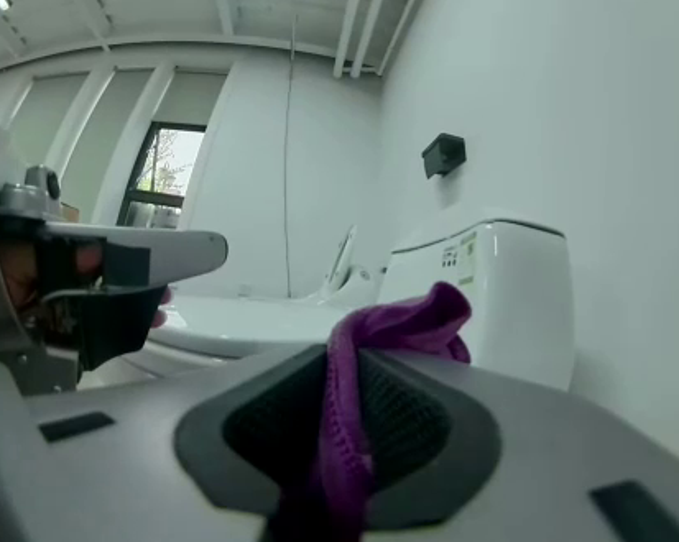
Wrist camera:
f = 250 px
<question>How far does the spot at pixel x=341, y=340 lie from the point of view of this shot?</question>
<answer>0.11m</answer>
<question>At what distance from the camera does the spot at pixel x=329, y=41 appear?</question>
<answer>1.82m</answer>
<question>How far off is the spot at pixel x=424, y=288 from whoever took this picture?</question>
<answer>0.45m</answer>
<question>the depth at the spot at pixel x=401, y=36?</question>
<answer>1.48m</answer>
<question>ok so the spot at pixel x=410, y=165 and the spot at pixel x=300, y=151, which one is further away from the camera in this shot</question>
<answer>the spot at pixel x=300, y=151</answer>
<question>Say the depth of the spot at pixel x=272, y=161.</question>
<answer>1.85m</answer>
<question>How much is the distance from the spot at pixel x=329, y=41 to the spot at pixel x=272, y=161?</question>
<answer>1.46m</answer>
